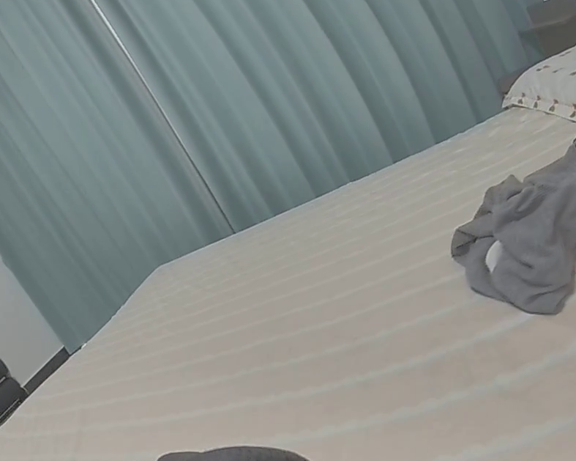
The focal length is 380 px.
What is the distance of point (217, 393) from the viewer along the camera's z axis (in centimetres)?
56.5

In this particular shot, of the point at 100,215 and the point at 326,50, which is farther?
the point at 100,215

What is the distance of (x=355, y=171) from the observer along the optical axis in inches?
67.50

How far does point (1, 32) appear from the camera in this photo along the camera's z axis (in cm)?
156.7

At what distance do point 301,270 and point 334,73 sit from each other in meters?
1.024

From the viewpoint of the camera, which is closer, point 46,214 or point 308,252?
point 308,252

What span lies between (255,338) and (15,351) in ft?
7.363

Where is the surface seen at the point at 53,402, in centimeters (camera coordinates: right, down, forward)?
(-55.8, 43.2, 75.0)

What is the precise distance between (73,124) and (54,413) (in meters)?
1.566

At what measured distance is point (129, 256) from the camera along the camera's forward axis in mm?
1983

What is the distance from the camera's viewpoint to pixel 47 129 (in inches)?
69.25

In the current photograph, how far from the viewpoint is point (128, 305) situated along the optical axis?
128.4 centimetres

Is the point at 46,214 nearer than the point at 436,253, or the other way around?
the point at 436,253

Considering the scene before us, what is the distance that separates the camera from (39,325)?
2248mm

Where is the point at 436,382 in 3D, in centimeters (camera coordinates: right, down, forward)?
(17.6, 16.3, 42.2)

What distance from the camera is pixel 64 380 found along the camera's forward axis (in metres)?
0.859

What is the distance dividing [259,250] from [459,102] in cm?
107.3

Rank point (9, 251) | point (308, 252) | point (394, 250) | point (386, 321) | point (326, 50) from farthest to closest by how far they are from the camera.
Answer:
1. point (9, 251)
2. point (326, 50)
3. point (308, 252)
4. point (394, 250)
5. point (386, 321)

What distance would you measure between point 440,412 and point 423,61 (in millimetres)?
1493

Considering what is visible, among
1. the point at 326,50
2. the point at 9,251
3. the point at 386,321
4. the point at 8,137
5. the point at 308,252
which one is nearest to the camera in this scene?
the point at 386,321

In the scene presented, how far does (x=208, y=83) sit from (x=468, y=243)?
1.360 meters

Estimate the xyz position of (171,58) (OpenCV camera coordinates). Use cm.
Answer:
(-47.8, -78.6, 160.1)

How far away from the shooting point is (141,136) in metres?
1.734
